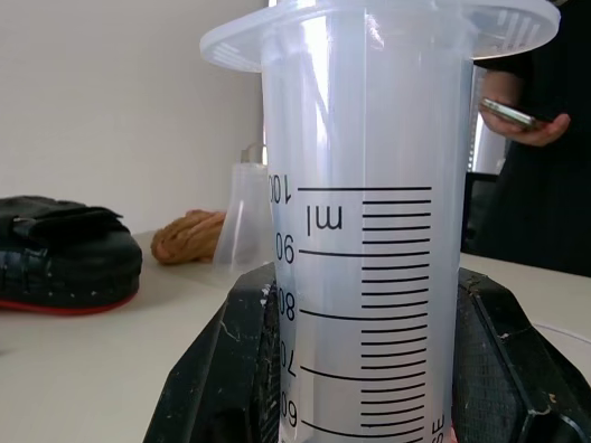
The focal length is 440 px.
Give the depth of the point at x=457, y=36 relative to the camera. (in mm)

72 millimetres

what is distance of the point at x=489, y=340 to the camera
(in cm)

6.6 centimetres

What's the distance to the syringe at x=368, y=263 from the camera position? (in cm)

7.1 centimetres

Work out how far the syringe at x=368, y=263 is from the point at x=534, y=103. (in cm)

84.5 centimetres

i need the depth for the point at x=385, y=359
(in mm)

73 millimetres

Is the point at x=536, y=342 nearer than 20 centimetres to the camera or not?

yes

